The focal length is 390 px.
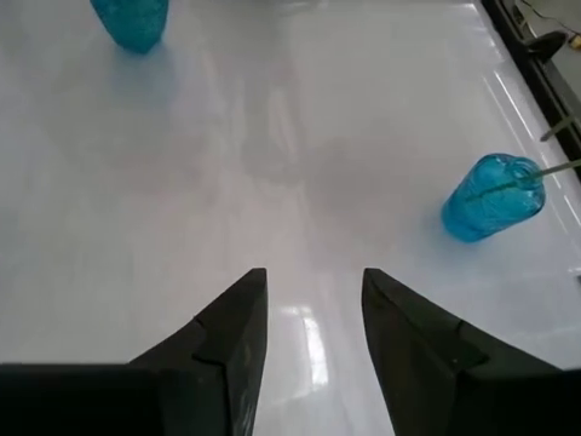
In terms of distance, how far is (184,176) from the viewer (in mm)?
405

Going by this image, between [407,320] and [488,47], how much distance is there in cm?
64.9

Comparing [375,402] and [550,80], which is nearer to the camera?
[375,402]

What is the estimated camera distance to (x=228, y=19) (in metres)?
0.528

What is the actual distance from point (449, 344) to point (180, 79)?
469 millimetres

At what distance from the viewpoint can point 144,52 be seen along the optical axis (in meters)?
0.471

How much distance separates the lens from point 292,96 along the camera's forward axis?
481 mm

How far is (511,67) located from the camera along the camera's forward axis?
1.910ft

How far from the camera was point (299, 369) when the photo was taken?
1.103ft

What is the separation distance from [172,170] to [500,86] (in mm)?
465

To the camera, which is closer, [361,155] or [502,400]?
[502,400]

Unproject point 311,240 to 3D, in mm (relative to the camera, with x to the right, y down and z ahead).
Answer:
(21, 23, 396)

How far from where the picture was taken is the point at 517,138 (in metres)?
0.514

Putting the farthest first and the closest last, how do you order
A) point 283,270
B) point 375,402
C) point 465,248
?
point 465,248 > point 283,270 > point 375,402

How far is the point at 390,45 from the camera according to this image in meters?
0.558

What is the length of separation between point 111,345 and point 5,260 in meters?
0.125

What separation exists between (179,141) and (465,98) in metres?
0.381

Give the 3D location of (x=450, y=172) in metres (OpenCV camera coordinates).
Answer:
(0.189, -0.054, 0.468)

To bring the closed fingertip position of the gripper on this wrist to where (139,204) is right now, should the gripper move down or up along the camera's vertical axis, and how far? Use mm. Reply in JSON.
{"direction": "up", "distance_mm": 33}

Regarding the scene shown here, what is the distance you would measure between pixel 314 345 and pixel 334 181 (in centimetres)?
17.9

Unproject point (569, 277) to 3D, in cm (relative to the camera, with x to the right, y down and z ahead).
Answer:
(30.1, 6.5, 42.7)

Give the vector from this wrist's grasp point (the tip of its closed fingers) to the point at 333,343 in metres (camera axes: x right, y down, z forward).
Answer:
(0.031, 0.093, 0.243)

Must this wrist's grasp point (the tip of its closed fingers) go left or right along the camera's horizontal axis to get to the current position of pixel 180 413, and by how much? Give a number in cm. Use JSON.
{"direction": "left", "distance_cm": 1.9}

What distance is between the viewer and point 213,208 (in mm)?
393

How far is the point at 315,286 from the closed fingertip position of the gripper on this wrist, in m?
0.269

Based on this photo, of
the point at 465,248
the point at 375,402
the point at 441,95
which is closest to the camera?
the point at 375,402
